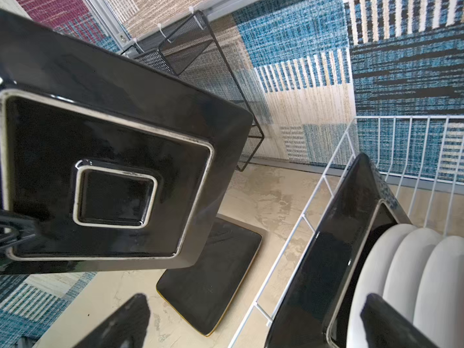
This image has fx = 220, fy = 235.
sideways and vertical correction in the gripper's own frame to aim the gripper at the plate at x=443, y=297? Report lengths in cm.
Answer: 14.4 centimeters to the right, then 6.1 centimeters down
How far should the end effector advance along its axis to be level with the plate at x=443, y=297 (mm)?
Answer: about 54 millimeters
